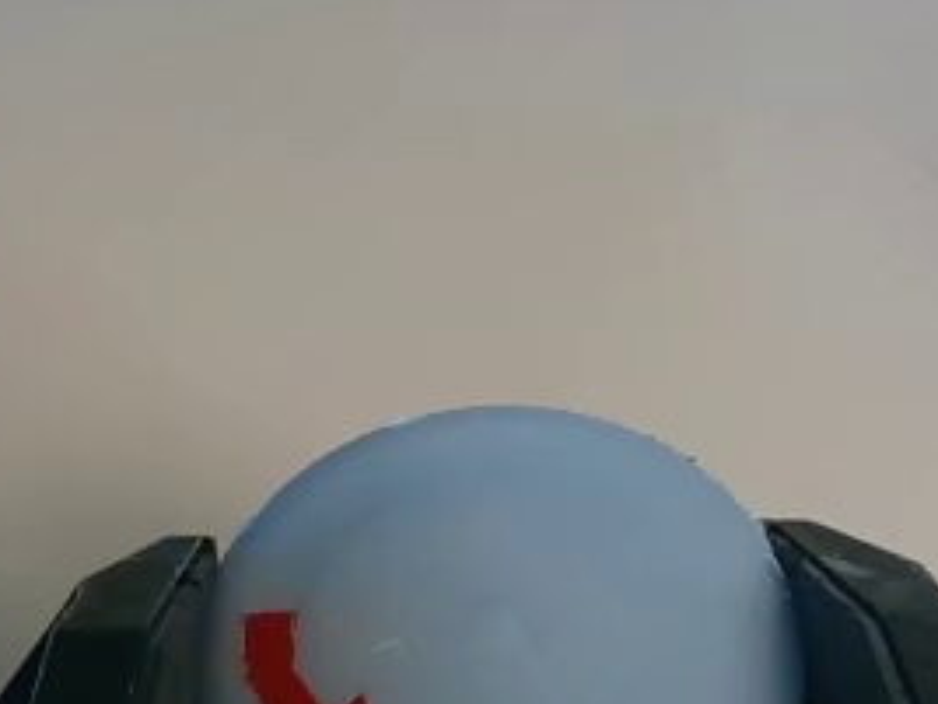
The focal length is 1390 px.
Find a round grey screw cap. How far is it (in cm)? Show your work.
Position in the image: (498, 677)
Edges: (204, 686), (799, 686)
Size in the image = 799 − 204 = 595 px
Real size ≈ 5.0 cm
Depth = focal length × real size / size in the image = 1390 × 5.0 / 595 = 11.7 cm
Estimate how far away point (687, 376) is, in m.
0.395
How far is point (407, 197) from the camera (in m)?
0.444
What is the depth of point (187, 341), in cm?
39.6
